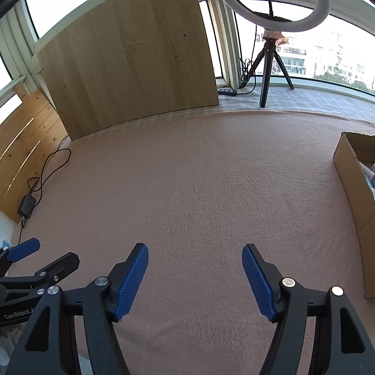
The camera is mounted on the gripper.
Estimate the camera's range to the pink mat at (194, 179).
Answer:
11.7 inches.
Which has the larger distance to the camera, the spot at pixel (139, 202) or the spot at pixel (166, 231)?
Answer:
The spot at pixel (139, 202).
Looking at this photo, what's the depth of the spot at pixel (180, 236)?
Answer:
9.5 inches.
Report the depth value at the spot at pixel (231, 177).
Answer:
11.0 inches.
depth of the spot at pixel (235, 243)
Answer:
8.5 inches.
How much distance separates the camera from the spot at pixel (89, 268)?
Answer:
9.5 inches.
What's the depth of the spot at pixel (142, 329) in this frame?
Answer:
6.7 inches.
